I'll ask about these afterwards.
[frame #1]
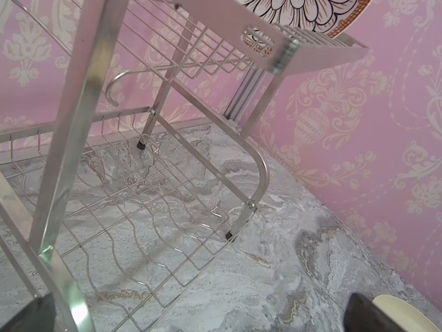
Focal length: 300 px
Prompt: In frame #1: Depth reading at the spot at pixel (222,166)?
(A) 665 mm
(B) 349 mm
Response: (A)

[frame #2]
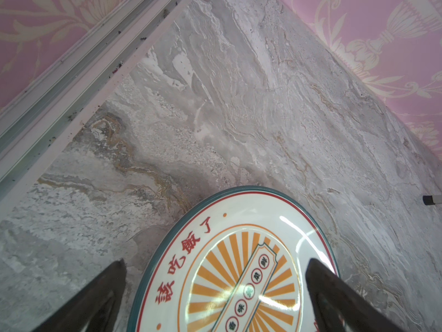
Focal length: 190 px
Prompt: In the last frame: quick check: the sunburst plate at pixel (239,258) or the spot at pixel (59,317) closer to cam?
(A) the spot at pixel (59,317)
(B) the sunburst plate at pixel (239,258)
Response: (A)

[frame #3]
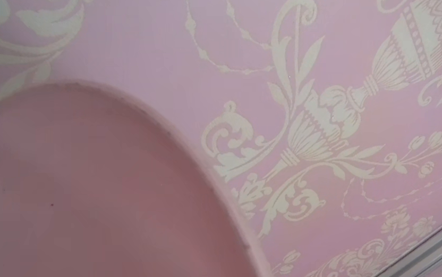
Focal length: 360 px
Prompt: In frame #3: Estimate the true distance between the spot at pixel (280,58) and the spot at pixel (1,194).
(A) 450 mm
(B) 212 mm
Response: (B)

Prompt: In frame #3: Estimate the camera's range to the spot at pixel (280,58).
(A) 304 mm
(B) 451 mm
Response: (A)

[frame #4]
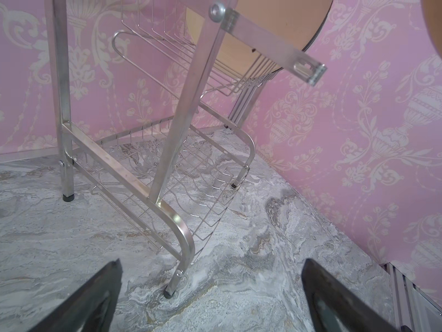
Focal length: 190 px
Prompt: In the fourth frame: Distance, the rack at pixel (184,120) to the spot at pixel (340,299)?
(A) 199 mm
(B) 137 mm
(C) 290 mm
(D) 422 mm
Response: (B)

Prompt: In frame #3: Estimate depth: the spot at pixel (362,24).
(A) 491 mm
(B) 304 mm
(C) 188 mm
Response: (B)

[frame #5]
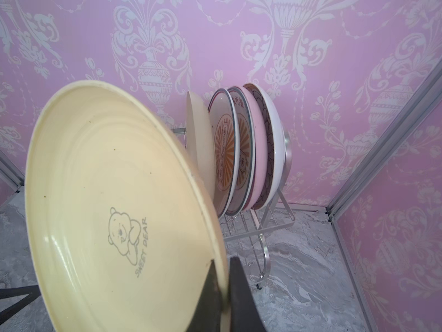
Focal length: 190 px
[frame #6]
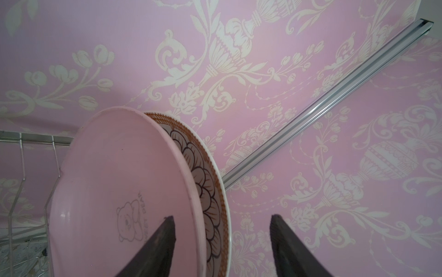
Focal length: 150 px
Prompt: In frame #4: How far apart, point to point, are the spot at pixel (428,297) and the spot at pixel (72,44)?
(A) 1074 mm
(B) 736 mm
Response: (A)

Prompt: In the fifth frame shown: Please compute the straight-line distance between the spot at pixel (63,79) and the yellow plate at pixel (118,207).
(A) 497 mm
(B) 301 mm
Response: (A)

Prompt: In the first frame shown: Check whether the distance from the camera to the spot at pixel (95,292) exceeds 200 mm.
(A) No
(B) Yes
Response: (B)

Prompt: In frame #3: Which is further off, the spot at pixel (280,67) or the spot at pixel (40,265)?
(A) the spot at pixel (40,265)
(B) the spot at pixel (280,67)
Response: (B)

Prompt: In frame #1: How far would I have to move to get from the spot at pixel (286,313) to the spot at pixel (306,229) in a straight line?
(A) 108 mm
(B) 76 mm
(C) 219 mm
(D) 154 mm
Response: (C)

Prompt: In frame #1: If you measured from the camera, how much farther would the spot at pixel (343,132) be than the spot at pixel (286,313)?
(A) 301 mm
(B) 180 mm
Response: (A)

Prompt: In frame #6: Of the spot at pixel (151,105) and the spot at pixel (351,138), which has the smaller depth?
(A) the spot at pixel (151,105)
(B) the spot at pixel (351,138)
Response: (A)

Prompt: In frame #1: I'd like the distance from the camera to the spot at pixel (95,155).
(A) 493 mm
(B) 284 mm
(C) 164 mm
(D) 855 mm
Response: (A)

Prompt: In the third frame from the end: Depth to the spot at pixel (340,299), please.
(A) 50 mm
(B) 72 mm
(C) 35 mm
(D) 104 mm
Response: (B)

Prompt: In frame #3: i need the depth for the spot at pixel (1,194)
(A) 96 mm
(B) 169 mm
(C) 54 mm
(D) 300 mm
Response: (B)

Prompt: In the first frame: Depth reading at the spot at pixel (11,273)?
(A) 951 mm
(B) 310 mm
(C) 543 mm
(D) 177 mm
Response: (B)

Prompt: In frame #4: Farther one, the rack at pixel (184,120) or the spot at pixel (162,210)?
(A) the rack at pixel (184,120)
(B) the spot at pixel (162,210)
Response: (B)

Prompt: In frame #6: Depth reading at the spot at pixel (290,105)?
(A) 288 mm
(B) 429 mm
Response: (B)

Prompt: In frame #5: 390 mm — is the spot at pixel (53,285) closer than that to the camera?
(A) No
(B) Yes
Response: (B)

